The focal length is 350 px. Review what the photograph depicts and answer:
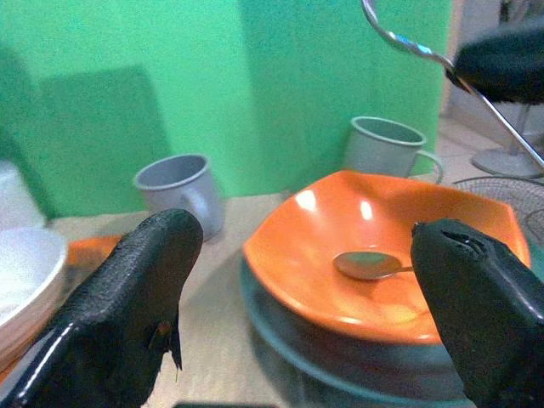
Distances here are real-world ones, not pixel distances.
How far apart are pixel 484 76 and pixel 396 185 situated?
196 mm

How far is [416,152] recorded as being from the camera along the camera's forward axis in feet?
1.17

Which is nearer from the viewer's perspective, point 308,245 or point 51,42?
point 308,245

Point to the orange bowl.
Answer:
(399, 234)

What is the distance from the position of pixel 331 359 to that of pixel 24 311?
203 mm

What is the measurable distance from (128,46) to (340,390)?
38.3 centimetres

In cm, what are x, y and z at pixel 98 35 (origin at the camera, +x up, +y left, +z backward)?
(18.0, 18.7, -36.3)

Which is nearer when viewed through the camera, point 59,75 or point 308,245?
point 308,245

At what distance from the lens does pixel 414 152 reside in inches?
13.86

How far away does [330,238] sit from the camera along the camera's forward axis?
32.4 cm

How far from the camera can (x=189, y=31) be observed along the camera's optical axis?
1.193 ft

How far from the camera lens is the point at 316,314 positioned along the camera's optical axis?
8.03 inches

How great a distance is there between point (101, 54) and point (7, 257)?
0.23 meters

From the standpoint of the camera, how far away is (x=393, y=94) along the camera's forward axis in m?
0.40

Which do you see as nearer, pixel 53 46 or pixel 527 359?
pixel 527 359

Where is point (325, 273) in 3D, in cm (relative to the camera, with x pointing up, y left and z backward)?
(-6.0, -4.4, -30.3)

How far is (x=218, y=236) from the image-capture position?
1.289ft

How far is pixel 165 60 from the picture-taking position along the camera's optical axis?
37.8cm
